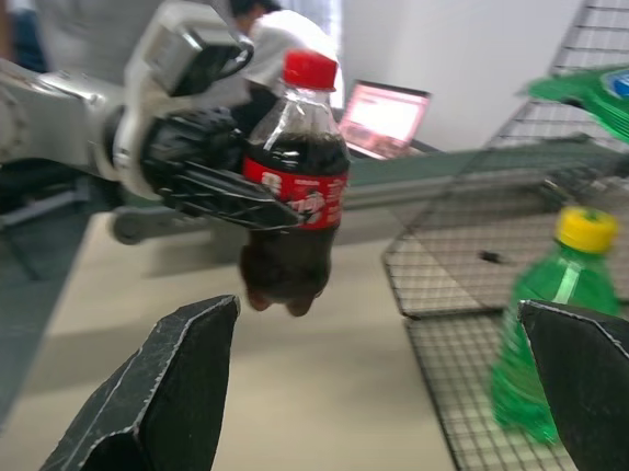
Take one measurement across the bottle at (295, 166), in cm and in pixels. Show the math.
Actual span ≈ 15.5 cm
Endpoints: (273, 302), (314, 53)
Span in the image = √((314 - 273)² + (302 - 53)²) = 252 px
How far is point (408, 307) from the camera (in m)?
0.416
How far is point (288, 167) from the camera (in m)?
0.240
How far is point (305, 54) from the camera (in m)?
0.229
